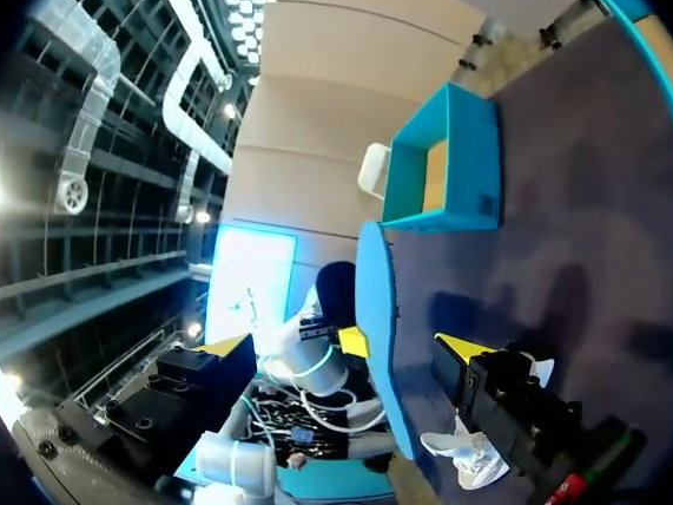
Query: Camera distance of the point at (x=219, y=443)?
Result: Roughly 38 centimetres
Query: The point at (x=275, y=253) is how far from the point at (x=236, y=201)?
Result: Roughly 58 centimetres
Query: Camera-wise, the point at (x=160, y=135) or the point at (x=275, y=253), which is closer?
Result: The point at (x=275, y=253)
